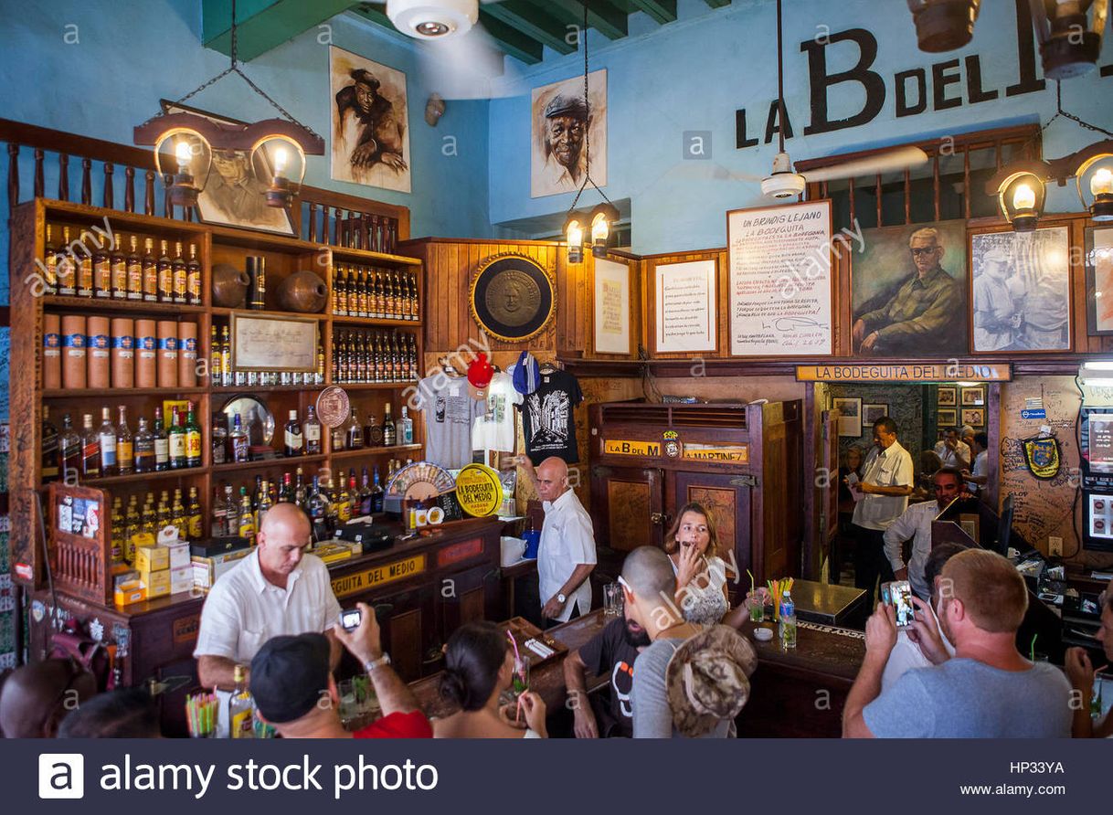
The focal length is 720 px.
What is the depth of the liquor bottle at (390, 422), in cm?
577.3
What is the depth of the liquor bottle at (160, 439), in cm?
434.4
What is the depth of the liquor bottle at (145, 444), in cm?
425.8
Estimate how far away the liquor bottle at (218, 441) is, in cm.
471.1
